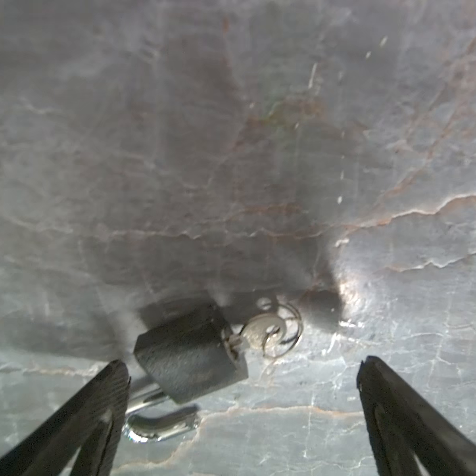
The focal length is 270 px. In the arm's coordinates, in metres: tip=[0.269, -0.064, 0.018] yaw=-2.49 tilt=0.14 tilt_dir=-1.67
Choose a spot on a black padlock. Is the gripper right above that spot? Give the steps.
Black padlock: pixel (188, 356)
Going straight down, the gripper lands at: (241, 374)
Gap right in the picture ≈ -0.018 m
Gap up in the picture ≈ 0.011 m
Picture right, in the arm's axes = (cos(yaw), sin(yaw)) = (cos(-2.49), sin(-2.49)) = (-0.795, -0.606)
Picture up, in the arm's axes = (-sin(yaw), cos(yaw)) = (0.606, -0.795)
Move = gap right × picture right + gap up × picture up = -0.018 × (-0.795, -0.606) + 0.011 × (0.606, -0.795) = (0.021, 0.002) m
Target = tip + move = (0.269, -0.064) + (0.021, 0.002) = (0.290, -0.062) m
Distance to move = √(0.021² + 0.002²) = 0.021 m
Lined up (within 0.02 m)? 0.021 ≥ 0.02, so no
